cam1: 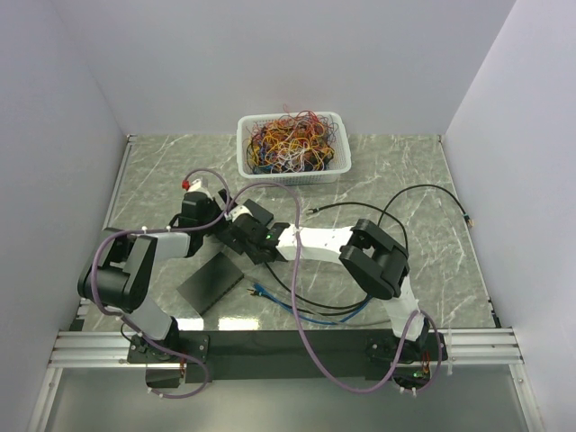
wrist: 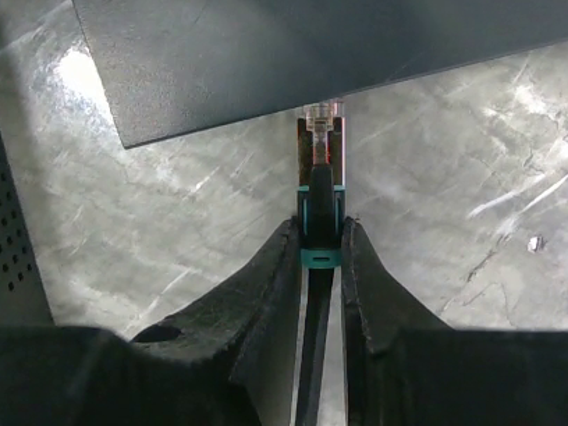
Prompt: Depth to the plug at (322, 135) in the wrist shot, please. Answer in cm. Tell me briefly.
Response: About 13.5 cm.

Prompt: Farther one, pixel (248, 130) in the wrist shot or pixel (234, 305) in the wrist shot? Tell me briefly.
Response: That would be pixel (248, 130) in the wrist shot.

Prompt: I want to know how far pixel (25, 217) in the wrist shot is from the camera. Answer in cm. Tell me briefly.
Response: The depth is 15.1 cm.

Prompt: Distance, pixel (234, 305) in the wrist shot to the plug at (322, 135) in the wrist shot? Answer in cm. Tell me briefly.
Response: About 5.9 cm apart.

